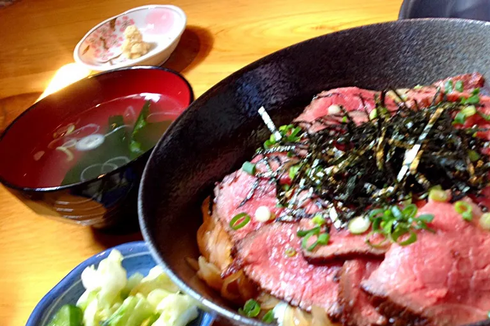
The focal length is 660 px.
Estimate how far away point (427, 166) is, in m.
0.28
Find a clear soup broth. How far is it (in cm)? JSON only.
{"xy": [102, 139], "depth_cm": 38.6}
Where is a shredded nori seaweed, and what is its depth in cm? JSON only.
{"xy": [380, 159], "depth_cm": 28.7}
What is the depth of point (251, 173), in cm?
31.3
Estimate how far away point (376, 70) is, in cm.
34.5
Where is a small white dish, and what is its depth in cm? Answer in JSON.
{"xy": [150, 27], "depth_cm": 51.5}
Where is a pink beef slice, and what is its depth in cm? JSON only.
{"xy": [450, 273], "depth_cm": 25.1}
